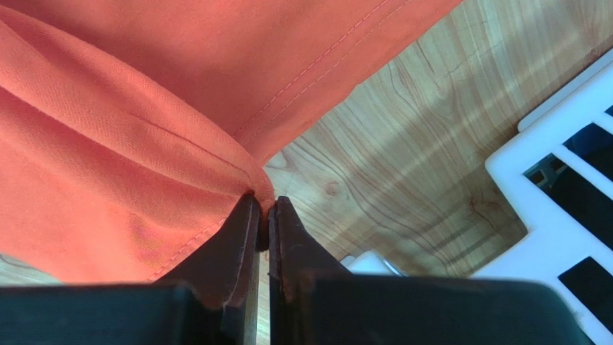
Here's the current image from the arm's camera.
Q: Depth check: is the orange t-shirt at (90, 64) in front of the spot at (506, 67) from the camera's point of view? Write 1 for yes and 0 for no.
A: 1
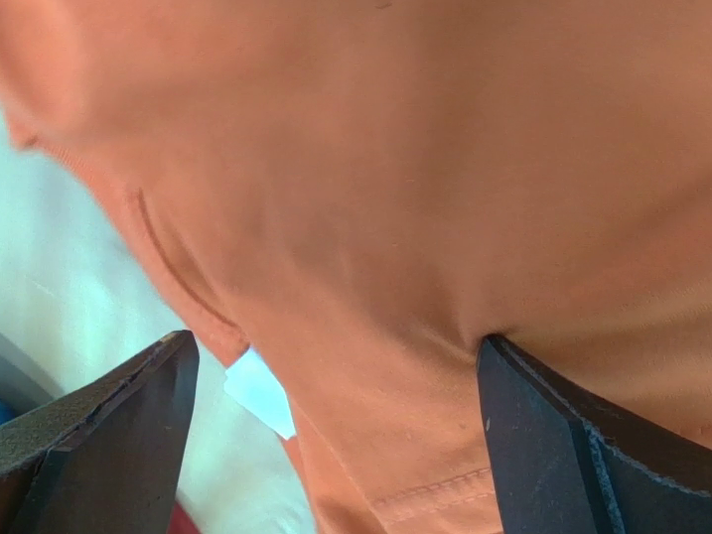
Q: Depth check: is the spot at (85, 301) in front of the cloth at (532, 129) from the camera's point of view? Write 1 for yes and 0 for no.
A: 0
